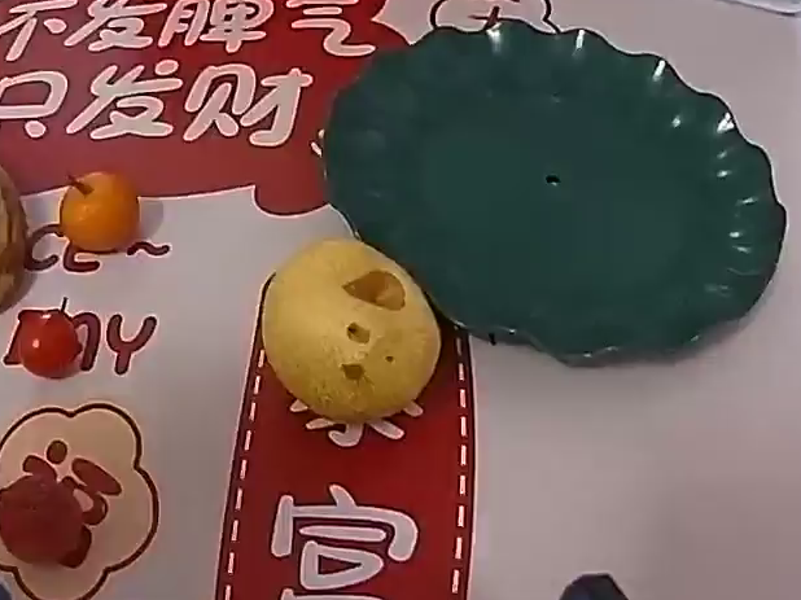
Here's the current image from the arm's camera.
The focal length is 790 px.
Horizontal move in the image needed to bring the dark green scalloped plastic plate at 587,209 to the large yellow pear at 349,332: left.
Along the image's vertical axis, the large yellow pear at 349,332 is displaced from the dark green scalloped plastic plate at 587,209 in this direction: down.
